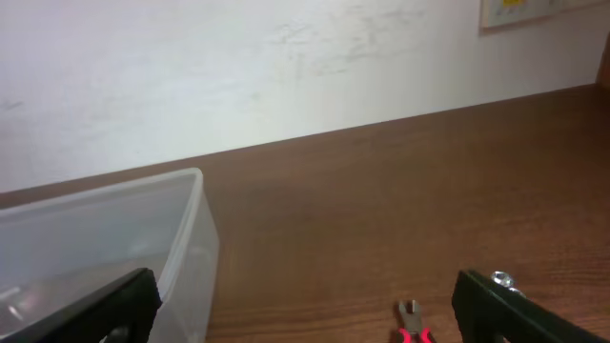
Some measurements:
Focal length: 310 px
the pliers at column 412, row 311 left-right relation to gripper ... right
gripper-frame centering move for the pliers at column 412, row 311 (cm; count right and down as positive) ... (9, 14)
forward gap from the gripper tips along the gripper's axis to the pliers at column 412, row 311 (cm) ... 11
